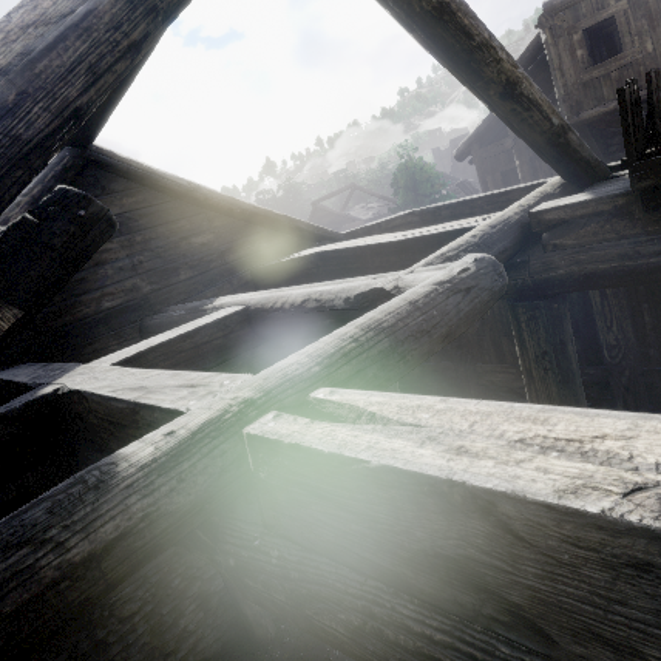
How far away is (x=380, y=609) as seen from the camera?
61.6 inches

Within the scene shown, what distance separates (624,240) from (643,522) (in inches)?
162

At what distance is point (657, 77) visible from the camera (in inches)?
174

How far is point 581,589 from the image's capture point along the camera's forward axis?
1149 mm

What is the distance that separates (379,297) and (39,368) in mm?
3227

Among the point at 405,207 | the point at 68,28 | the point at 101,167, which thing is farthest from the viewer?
the point at 405,207

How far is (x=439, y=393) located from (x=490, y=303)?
6.57 m

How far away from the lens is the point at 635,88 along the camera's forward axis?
169 inches

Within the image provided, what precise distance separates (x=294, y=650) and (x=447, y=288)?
268 inches

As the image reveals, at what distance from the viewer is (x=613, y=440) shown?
1.25m

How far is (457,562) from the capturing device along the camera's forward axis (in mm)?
1351

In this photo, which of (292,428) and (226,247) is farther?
(226,247)

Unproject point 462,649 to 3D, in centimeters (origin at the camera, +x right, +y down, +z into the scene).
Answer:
(33, 82, 139)

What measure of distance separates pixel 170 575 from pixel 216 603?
1.06 meters

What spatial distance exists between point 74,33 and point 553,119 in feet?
16.1

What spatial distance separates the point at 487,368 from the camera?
8.95 meters

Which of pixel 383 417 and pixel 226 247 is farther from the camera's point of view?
pixel 226 247

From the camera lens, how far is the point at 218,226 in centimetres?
778

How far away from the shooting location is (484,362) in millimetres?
8971

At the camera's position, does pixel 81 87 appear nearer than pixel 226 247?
Yes

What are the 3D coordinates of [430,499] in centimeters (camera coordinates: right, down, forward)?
(25, 43, 134)

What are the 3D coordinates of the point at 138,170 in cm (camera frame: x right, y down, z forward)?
(-278, -232, 674)

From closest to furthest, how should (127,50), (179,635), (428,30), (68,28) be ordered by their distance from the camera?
(68,28), (127,50), (428,30), (179,635)
